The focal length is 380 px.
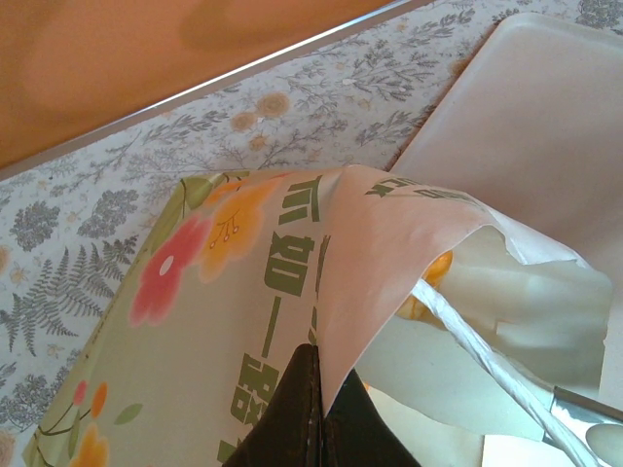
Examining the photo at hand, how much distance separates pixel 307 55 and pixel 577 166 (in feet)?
1.072

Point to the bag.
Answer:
[243, 292]

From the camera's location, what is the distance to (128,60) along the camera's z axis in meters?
0.446

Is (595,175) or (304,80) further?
(304,80)

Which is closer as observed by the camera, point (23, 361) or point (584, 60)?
point (23, 361)

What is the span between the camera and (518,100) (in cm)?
39.6

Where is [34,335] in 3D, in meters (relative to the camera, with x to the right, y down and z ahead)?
(-0.271, 0.101, 0.367)

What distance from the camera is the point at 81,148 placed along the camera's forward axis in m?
0.465

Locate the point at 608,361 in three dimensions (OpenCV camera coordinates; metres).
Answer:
(0.225, 0.098, 0.284)

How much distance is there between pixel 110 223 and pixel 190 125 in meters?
0.146

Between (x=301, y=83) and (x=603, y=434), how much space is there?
1.378ft

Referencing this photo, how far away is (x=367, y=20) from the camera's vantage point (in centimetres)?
49.5

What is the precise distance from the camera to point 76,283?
0.385 metres

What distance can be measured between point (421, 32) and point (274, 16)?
184 millimetres

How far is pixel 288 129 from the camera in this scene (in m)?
0.430

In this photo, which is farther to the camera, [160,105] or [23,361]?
[160,105]

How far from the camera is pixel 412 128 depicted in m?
0.406

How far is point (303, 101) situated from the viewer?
0.444m
